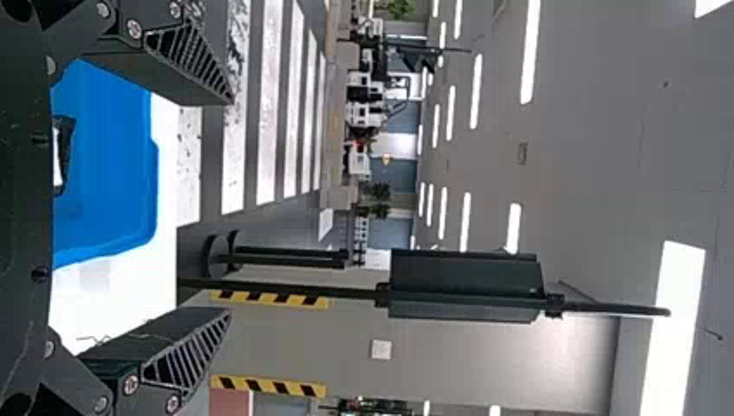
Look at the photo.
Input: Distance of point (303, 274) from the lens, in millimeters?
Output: 2844
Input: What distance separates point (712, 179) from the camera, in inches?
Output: 71.8
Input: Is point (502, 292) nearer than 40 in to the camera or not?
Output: No
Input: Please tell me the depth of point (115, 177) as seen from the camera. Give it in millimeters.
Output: 427
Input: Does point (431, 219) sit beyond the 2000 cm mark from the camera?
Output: No
